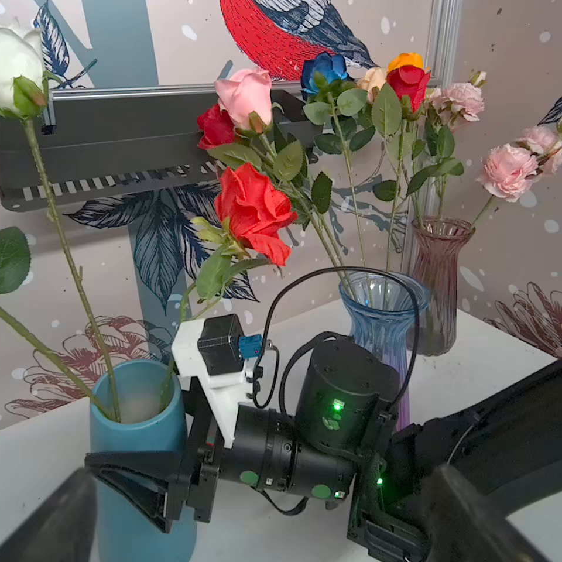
Q: Which ways, and how much each, should the gripper shift so its fingertips land on the vase at (143, 555)? Give it in m.
A: It's 0.107 m to the left, 0.311 m down and 0.154 m forward.
